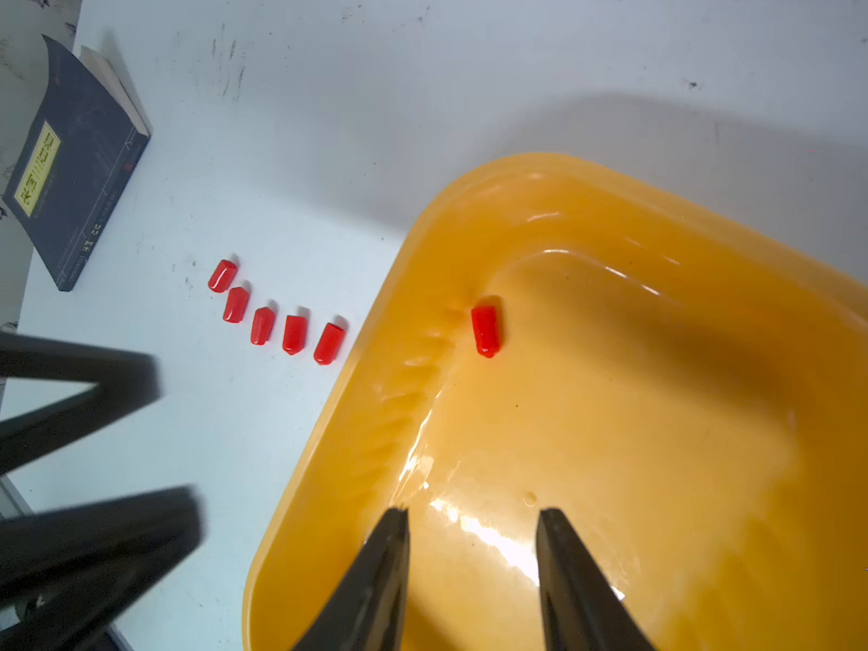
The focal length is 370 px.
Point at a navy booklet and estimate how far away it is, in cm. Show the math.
Position in the image: (89, 134)
Edge pixels: (49, 271), (103, 58)
Span in pixels = √((103 − 49)² + (271 − 58)²) = 220 px
Actual span ≈ 19.7 cm
Depth = focal length × actual span ÷ span in pixels = 370 × 19.7 ÷ 220 = 33.1 cm
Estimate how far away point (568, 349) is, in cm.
17.3
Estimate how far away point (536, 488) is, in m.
0.176
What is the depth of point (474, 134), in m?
0.199
